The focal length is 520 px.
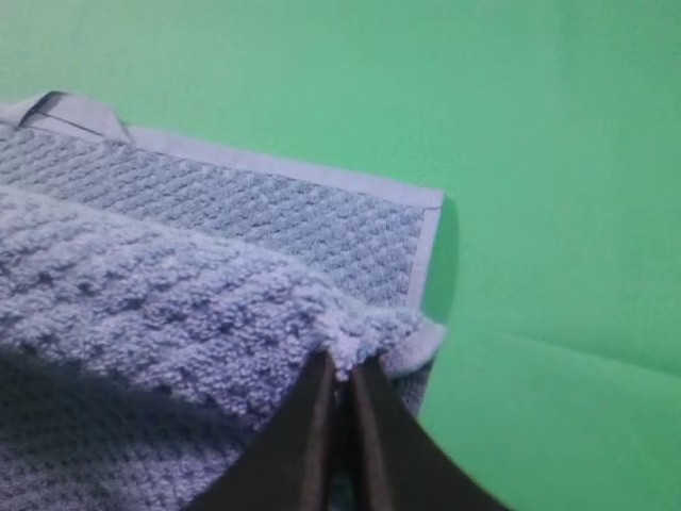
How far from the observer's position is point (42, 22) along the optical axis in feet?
1.034

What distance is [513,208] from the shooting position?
0.260 metres

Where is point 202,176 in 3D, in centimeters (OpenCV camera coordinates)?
(-6.5, -3.1, 24.9)

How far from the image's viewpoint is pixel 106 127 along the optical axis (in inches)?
10.39

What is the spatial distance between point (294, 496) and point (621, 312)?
0.220m

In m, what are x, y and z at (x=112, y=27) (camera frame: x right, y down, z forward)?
(-0.134, -0.126, 0.311)

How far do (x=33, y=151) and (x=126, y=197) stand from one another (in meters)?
0.058

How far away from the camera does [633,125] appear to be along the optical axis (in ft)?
0.881

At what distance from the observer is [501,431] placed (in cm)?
22.9

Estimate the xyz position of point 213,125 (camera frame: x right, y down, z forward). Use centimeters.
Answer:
(-6.9, -6.3, 28.4)

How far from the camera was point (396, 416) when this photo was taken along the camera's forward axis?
8.9cm

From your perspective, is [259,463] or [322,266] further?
[322,266]

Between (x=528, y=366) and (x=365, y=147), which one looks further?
(x=365, y=147)

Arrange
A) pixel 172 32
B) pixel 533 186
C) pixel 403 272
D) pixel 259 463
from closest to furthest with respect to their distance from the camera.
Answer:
1. pixel 259 463
2. pixel 403 272
3. pixel 533 186
4. pixel 172 32

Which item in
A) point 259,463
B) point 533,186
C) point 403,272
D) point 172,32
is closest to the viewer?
point 259,463

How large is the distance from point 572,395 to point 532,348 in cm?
2.5

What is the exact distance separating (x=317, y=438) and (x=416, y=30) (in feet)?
0.865

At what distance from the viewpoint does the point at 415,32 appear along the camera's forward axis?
295mm

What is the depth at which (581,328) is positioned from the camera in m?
0.240

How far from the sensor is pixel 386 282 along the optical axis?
8.73 inches

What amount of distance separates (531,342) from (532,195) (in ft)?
0.238

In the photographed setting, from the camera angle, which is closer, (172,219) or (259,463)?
(259,463)

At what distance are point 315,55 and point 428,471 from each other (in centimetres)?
26.1
